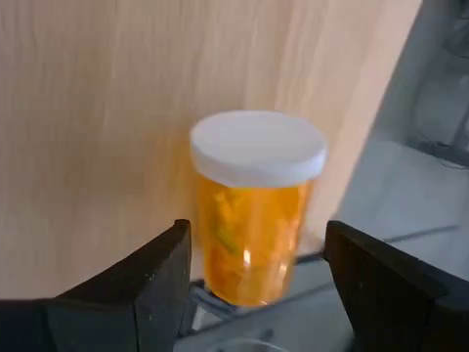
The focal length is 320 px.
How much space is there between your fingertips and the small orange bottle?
29 mm
